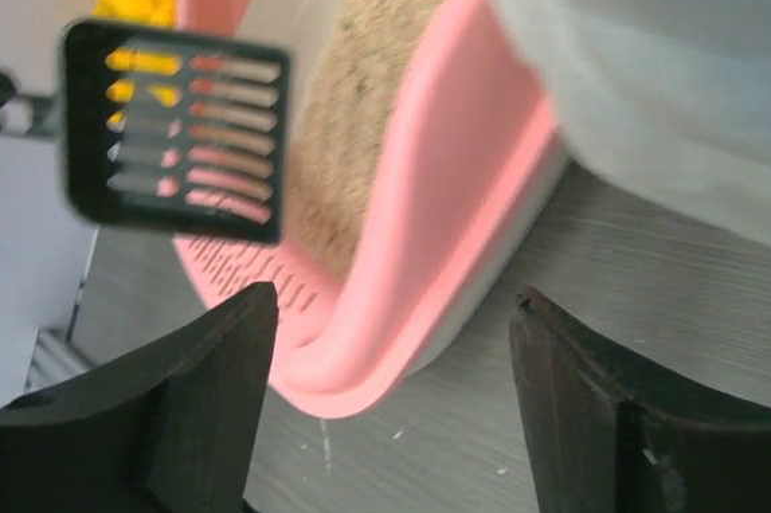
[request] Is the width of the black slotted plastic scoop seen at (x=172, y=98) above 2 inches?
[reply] yes
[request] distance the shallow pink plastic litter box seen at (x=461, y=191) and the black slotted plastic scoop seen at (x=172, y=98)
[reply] around 5.7 inches
